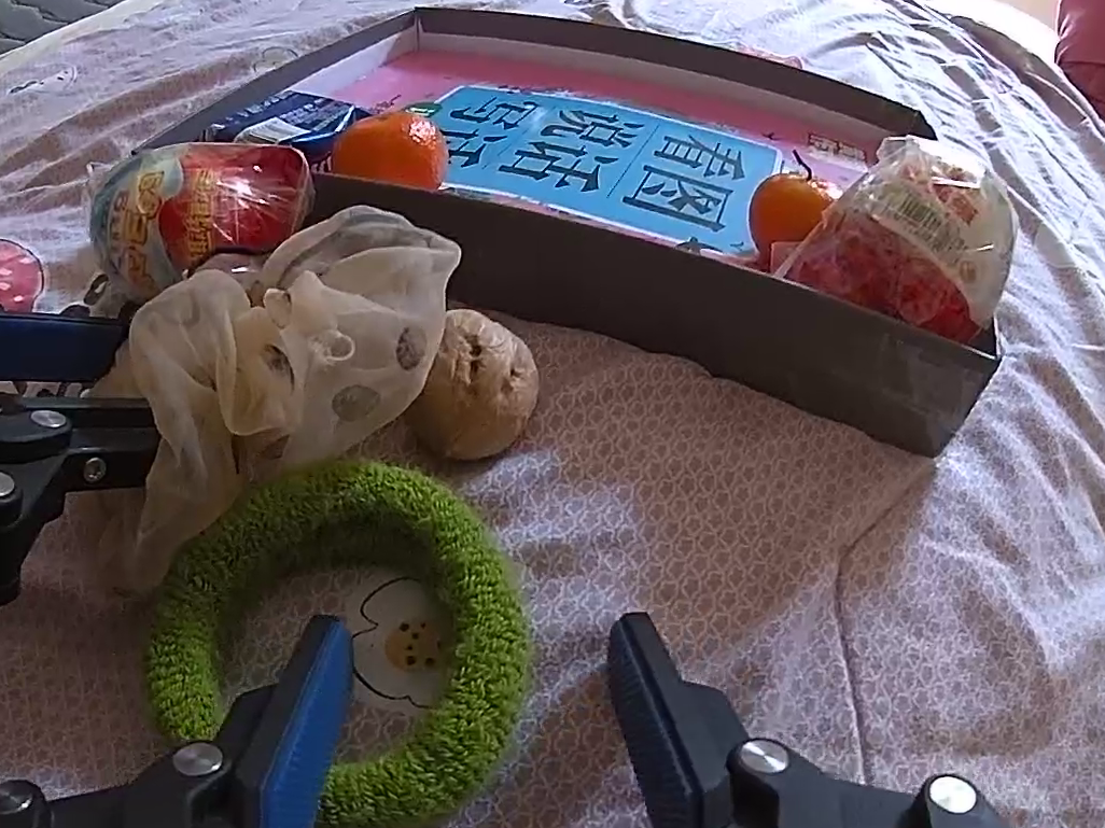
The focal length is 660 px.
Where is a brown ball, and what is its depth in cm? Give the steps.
Pixel: (475, 384)
Edges: (449, 461), (505, 327)
Size in the image = sqrt((505 - 449)^2 + (461 - 327)^2) = 145 px
Physical size: about 3.3 cm
Distance from the camera = focal length * physical size / size in the image = 660 * 3.3 / 145 = 15.0 cm
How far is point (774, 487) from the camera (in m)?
0.149
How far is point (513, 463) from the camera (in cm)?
15.2
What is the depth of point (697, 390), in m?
0.167
